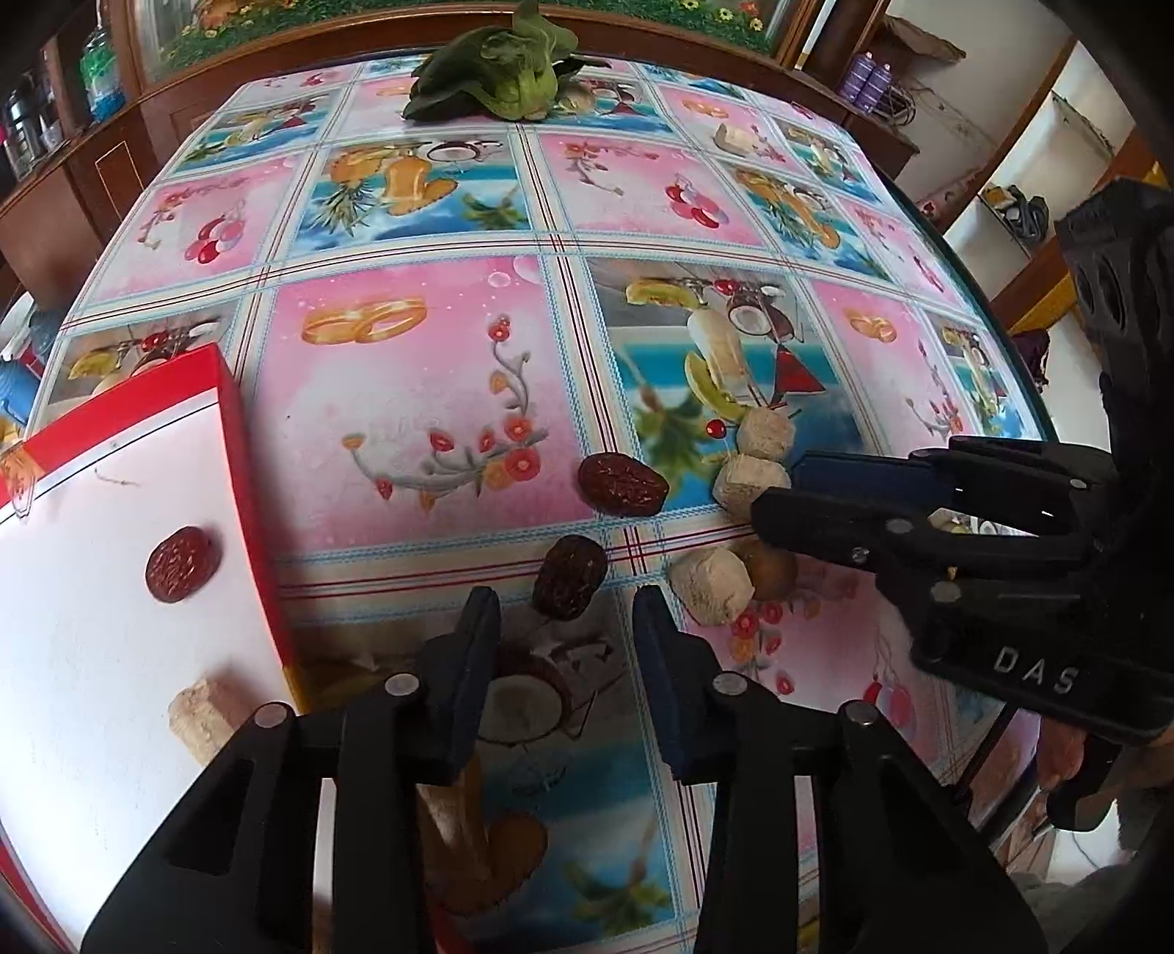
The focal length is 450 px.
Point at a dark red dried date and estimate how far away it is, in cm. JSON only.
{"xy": [185, 561], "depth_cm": 10.1}
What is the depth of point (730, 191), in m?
0.26
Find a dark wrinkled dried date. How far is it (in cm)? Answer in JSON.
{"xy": [617, 485], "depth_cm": 14.0}
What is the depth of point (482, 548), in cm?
14.0
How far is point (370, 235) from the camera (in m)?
0.18
